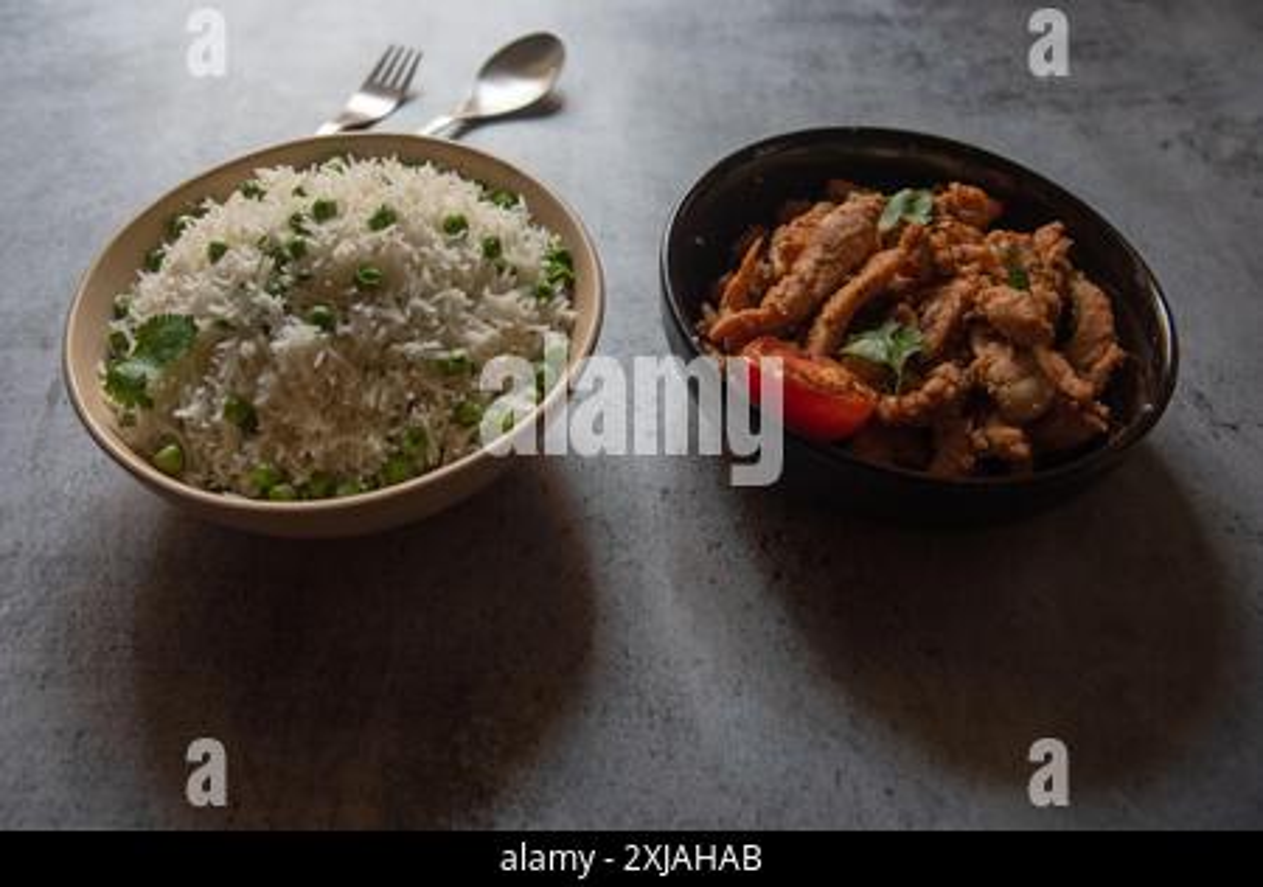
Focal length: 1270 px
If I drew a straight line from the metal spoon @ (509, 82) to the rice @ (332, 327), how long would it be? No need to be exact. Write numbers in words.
twenty-four centimetres
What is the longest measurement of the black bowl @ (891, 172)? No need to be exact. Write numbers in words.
seventeen centimetres
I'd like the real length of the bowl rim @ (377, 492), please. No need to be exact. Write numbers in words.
fifteen centimetres
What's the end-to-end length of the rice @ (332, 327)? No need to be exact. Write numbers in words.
fourteen centimetres
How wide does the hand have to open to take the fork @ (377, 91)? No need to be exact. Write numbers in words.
two centimetres
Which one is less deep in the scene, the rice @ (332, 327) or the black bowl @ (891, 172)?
the rice
